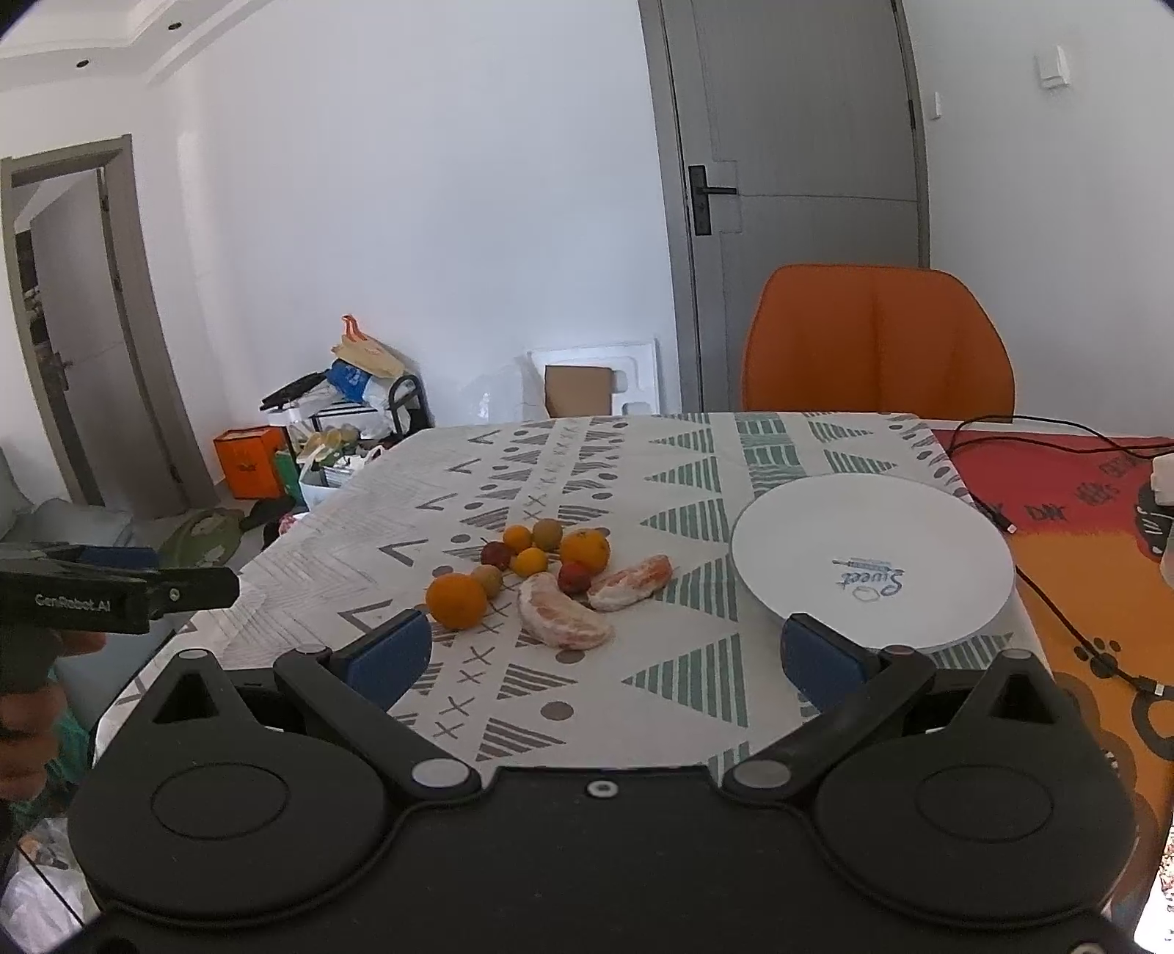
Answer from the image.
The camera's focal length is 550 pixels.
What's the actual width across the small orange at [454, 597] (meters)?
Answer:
0.044
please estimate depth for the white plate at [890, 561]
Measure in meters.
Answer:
0.369
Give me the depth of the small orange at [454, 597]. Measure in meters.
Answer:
0.366
